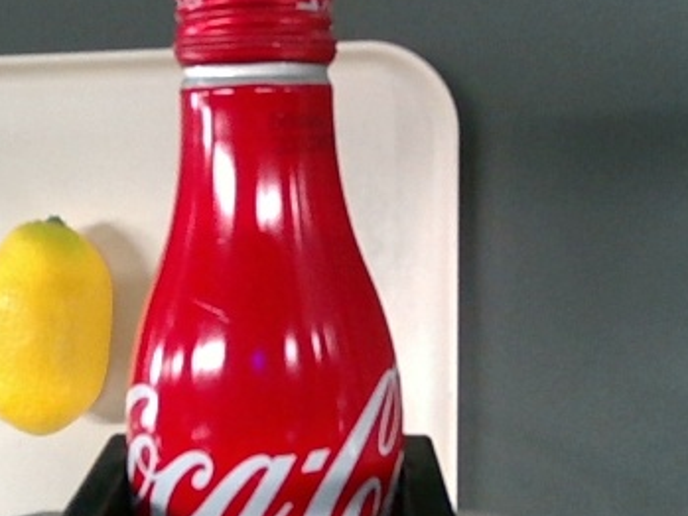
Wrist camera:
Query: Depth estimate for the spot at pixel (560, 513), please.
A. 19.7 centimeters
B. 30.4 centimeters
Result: B
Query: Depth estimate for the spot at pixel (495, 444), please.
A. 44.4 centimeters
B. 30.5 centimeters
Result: B
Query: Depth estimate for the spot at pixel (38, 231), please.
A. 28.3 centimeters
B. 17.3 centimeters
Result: A
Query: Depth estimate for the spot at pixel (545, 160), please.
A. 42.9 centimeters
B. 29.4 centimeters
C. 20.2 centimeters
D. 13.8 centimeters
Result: B
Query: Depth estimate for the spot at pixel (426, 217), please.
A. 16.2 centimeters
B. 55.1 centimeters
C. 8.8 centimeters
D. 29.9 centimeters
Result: D
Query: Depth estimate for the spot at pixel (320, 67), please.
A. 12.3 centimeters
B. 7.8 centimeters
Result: A
